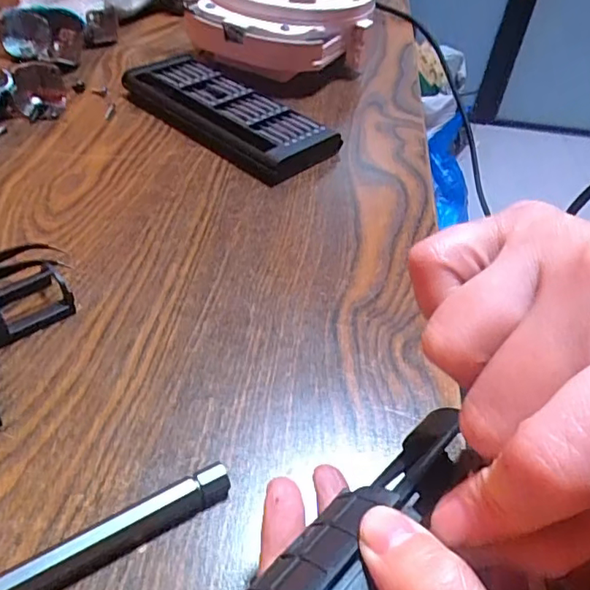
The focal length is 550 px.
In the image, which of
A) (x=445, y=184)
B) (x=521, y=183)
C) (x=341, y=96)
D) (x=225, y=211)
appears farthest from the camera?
(x=521, y=183)

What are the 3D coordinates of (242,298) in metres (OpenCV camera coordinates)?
(-0.026, 0.002, 0.267)

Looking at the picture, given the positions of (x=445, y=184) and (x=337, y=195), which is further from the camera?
(x=445, y=184)

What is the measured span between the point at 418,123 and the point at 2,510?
1.187 ft

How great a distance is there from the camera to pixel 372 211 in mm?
327

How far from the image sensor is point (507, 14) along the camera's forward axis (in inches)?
59.65

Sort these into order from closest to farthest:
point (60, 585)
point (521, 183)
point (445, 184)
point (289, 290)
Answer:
1. point (60, 585)
2. point (289, 290)
3. point (445, 184)
4. point (521, 183)

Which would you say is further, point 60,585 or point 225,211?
point 225,211

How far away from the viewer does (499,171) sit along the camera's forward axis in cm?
205.9

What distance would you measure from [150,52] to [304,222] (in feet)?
0.81

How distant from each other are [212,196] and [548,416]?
0.821ft

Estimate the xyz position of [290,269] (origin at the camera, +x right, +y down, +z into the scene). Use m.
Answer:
(-0.002, -0.013, 0.285)

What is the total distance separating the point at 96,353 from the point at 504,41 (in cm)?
168.1

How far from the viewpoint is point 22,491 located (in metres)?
0.19

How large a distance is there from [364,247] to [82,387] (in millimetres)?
160

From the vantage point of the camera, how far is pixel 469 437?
127 millimetres

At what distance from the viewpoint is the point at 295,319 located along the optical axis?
0.26 meters

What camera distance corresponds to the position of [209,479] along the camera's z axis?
0.19 meters

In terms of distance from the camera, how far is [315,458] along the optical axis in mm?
212

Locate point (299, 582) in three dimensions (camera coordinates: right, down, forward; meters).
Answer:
(0.001, 0.063, 0.122)

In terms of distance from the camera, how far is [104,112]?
385 mm

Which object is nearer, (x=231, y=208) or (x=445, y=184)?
(x=231, y=208)

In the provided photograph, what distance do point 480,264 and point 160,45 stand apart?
40.1 cm
